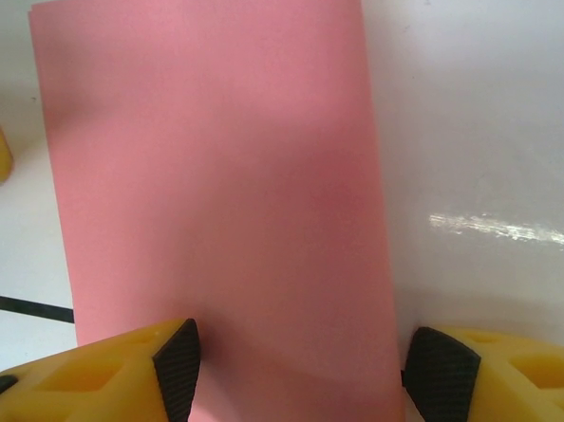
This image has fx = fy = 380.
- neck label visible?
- no
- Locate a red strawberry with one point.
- There isn't a red strawberry in this view.
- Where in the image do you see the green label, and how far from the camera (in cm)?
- I can't see the green label here.
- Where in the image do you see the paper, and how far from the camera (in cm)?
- (209, 156), 8.7 cm
